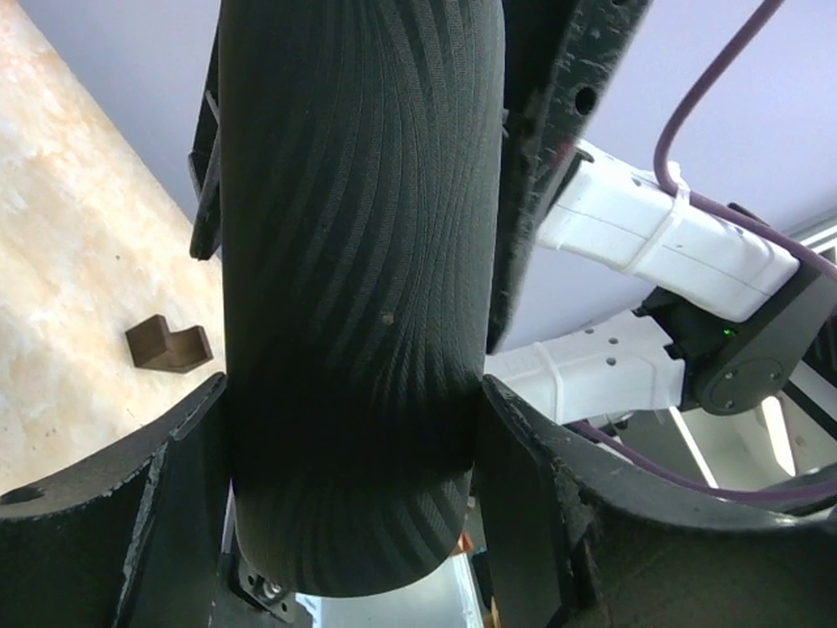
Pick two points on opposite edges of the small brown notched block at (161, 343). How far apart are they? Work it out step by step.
True size: about 6.5 cm
Edges: (128, 339), (210, 350)
Size in the image = sqrt((210 - 128)^2 + (350 - 339)^2) = 83 px
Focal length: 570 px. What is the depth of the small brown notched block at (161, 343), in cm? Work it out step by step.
Depth = focal length * true size / size in the image = 570 * 6.5 / 83 = 44.6 cm
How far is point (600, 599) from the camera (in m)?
0.068
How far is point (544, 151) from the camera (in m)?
0.164
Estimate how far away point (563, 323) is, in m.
0.788
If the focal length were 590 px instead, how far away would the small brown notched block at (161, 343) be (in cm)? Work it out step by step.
Depth = focal length * true size / size in the image = 590 * 6.5 / 83 = 46.2 cm
